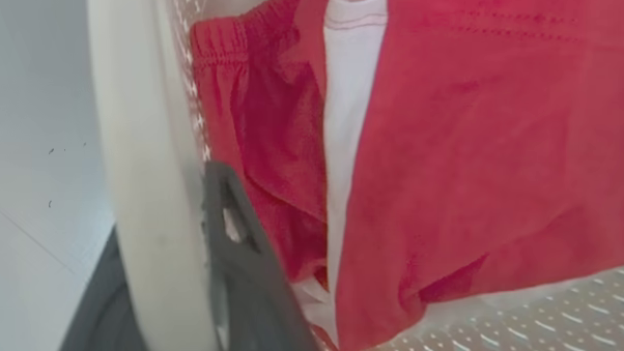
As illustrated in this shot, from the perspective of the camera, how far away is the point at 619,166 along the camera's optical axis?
171 millimetres

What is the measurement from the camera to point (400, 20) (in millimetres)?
148

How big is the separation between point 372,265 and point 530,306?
0.09m

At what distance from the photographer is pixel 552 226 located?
175 mm

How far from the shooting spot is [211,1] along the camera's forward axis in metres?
0.19

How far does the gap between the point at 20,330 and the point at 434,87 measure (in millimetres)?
280

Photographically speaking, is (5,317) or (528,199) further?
(5,317)

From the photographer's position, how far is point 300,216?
0.642ft

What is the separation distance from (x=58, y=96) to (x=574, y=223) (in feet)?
0.83

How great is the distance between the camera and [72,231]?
0.29 m

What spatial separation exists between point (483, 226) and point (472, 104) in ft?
0.12

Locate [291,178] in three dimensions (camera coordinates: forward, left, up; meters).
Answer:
(0.187, 0.008, -0.001)

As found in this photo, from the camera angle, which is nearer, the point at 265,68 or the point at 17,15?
the point at 265,68

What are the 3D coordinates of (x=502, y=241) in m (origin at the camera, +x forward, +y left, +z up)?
(0.169, -0.054, -0.019)

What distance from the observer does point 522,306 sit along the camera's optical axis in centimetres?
22.7

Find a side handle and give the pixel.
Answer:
[140, 106]

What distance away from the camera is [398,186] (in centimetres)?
16.3

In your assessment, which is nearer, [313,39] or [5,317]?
[313,39]
